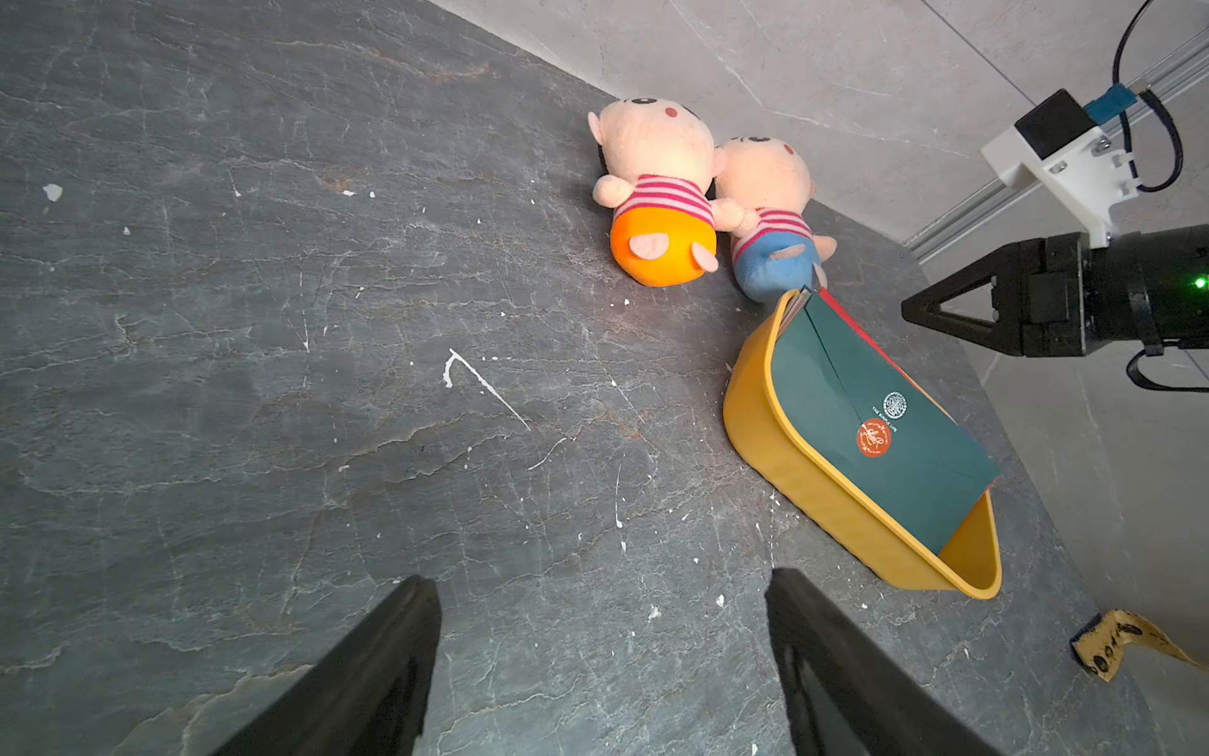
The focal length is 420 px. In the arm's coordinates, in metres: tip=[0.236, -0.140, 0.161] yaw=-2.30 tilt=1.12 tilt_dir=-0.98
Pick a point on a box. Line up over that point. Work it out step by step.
Box: at (785, 458)
Spot straight below the gripper: (463, 634)
Error right in the image: about 0.201 m
Error up in the image: about 0.104 m
Image right, in the arm's axes = (cos(yaw), sin(yaw)) = (cos(-2.30), sin(-2.30)) = (-0.666, -0.746)
Image up, in the arm's axes = (-sin(yaw), cos(yaw)) = (0.746, -0.666)
Move = error right * image right + error up * image up = 0.201 * (-0.666, -0.746) + 0.104 * (0.746, -0.666) = (-0.056, -0.219) m
Target = tip + move = (0.236, -0.140) + (-0.056, -0.219) = (0.180, -0.359) m
Length of the move = sqrt((-0.056)^2 + (-0.219)^2) = 0.226 m
Already lined up (within 0.02 m)? 0.226 >= 0.02, so no
